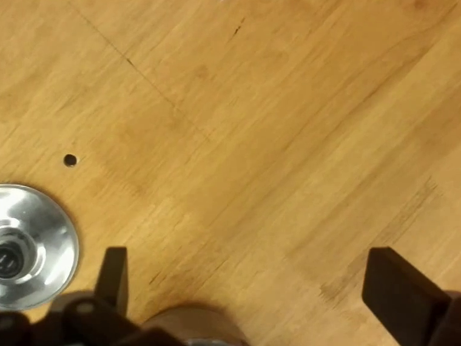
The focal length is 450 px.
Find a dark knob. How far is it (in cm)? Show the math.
Pixel: (5, 255)
Edge pixels: (4, 243), (4, 278)
Span in the image = 278 - 243 = 35 px
Actual span ~ 2.4 cm
Depth = focal length * actual span / span in the image = 450 * 2.4 / 35 = 30.9 cm
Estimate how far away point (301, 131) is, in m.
0.340
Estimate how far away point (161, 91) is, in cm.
31.7
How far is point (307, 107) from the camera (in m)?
0.337
